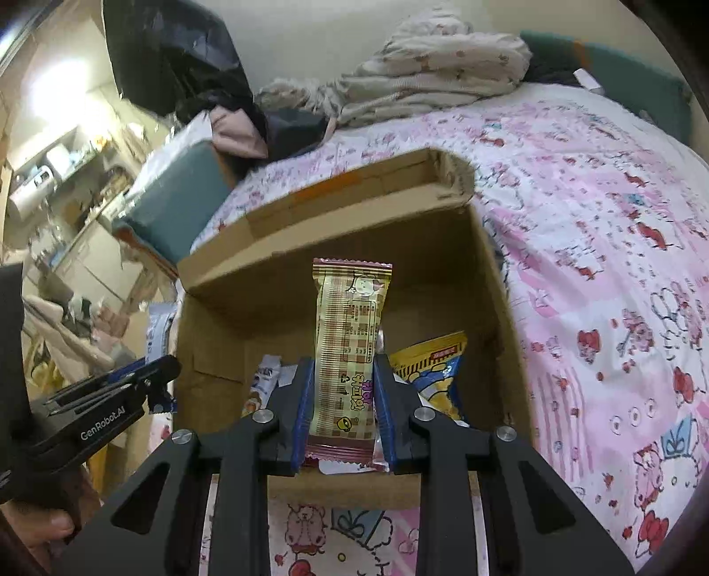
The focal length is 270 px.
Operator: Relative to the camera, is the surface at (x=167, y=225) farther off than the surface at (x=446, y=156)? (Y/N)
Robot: Y
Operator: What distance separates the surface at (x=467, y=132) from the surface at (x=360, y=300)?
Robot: About 57.2 centimetres
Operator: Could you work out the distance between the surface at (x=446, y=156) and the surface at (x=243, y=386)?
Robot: About 33.9 centimetres
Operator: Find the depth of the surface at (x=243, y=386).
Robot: About 30.2 centimetres
